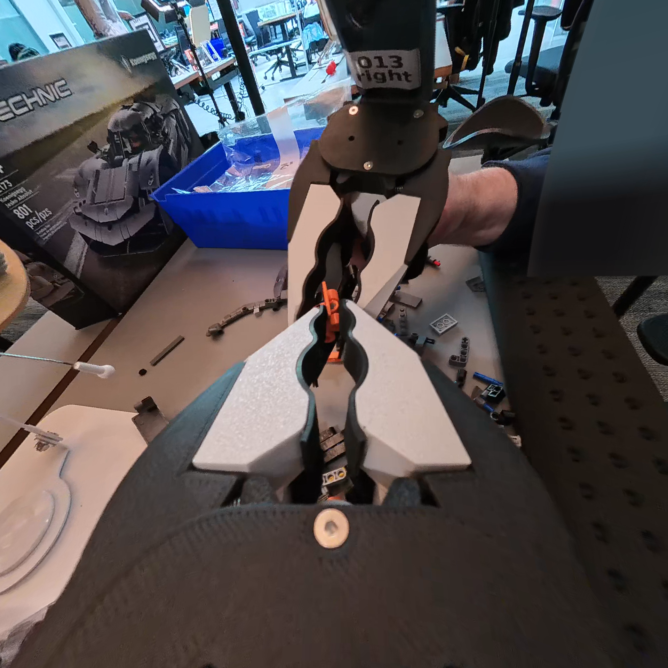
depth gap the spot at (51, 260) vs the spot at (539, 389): 12.7 centimeters
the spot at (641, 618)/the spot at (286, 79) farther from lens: The spot at (286, 79)
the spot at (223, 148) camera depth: 53.5 centimeters
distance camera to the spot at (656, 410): 19.7 centimeters
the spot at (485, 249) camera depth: 30.3 centimeters
